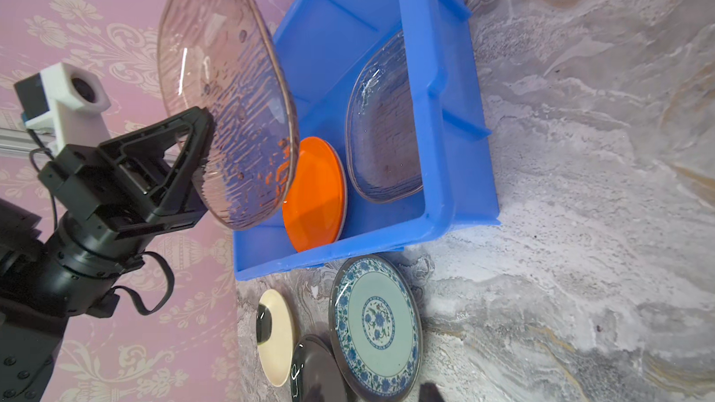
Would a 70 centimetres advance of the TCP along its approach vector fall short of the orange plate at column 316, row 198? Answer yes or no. no
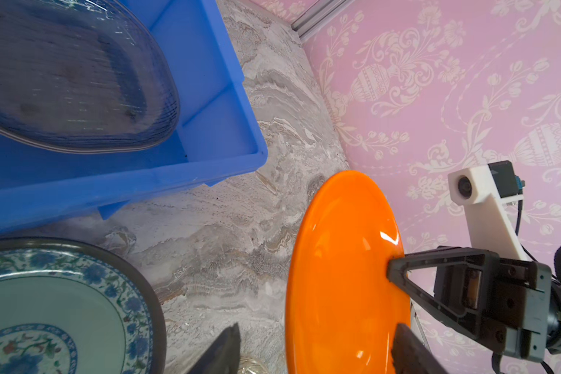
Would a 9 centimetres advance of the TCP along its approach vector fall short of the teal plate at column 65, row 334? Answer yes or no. no
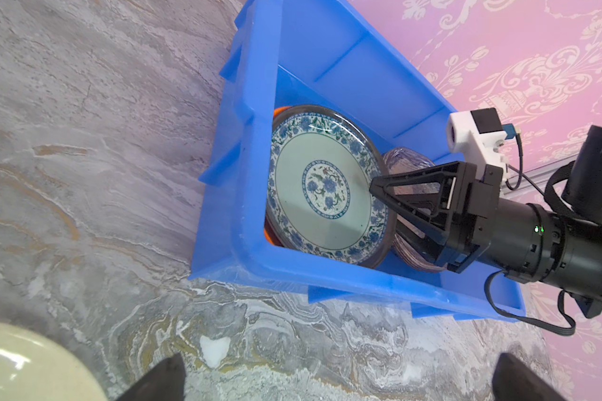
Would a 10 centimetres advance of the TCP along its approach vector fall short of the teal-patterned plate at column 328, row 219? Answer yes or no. yes
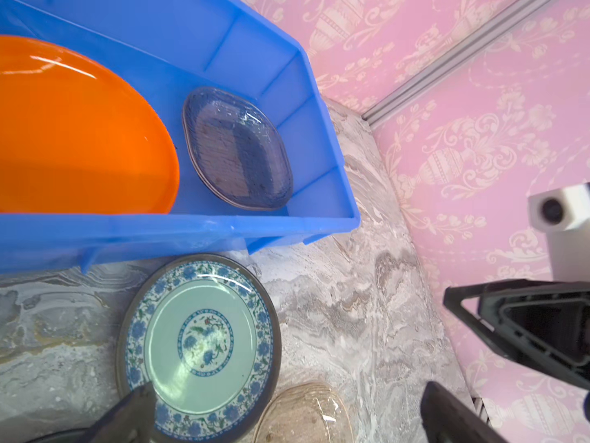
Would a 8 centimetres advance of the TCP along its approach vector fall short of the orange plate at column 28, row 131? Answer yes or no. yes
